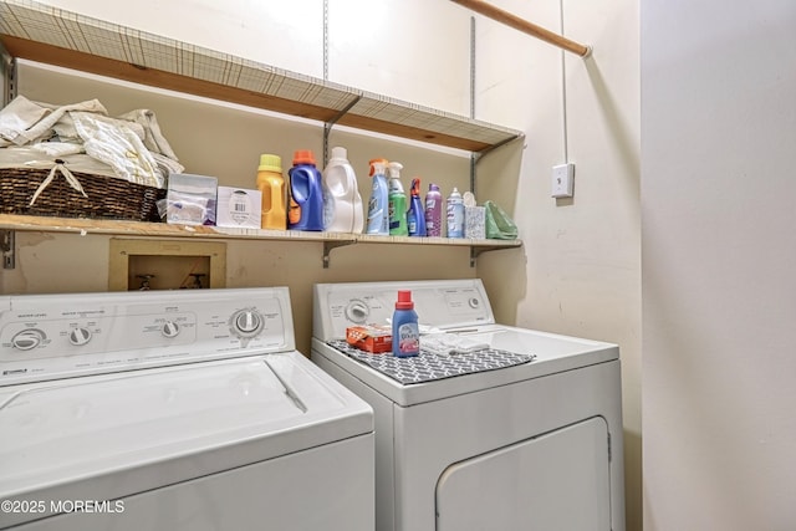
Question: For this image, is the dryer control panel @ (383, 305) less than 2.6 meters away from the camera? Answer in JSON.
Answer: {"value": true}

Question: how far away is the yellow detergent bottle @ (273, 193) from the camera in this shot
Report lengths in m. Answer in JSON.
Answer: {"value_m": 1.45}

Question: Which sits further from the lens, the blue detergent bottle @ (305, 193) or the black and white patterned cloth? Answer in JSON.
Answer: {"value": "blue detergent bottle"}

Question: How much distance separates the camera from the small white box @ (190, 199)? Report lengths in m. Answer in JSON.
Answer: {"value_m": 1.28}

